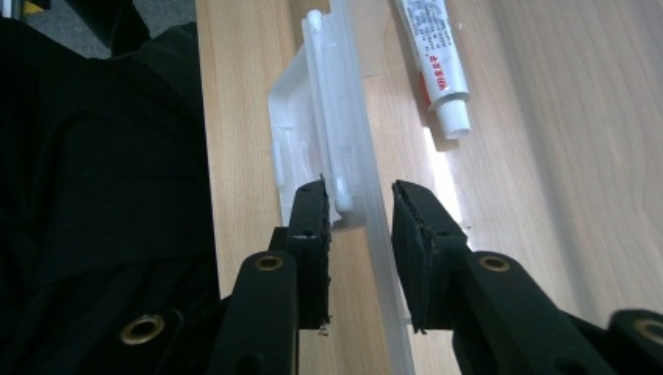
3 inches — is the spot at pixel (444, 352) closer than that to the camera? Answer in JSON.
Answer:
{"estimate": false}
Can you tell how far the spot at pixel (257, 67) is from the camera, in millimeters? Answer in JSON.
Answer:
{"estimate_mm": 212}
